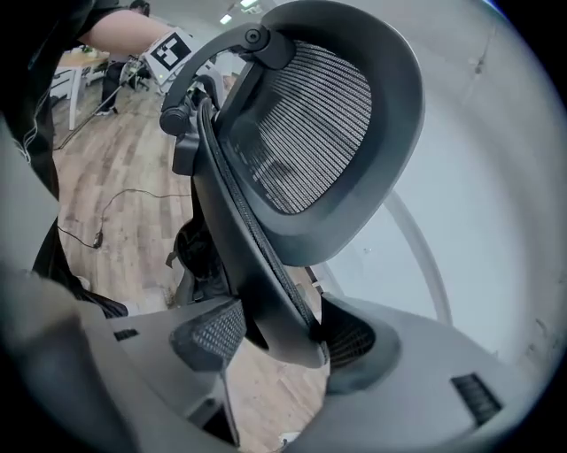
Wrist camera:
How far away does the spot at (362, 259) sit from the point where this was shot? I'd estimate 53.7 inches.
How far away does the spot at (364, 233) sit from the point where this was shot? I'd estimate 53.2 inches.
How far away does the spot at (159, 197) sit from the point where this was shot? I'd estimate 34.4 inches.
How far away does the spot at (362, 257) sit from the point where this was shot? I'd estimate 53.7 inches.
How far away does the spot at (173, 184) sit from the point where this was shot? I'd estimate 40.4 inches.
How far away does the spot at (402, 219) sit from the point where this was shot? I'd estimate 43.9 inches.
